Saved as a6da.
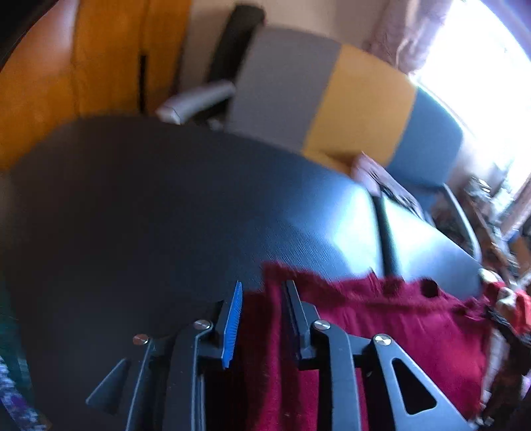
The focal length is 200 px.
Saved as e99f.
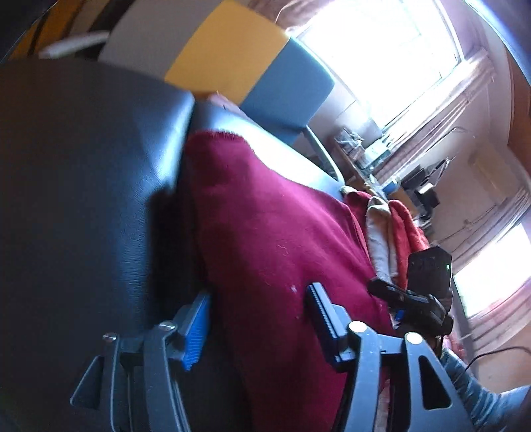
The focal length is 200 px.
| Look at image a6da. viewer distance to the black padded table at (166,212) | 8.4 inches. |
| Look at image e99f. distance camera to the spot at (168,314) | 4.6 inches. |
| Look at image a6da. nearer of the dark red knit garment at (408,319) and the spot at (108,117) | The dark red knit garment at (408,319). |
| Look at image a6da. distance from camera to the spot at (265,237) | 8.9 inches. |
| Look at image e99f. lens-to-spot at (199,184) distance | 5.5 inches. |
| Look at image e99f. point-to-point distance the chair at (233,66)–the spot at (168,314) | 37.5 inches. |
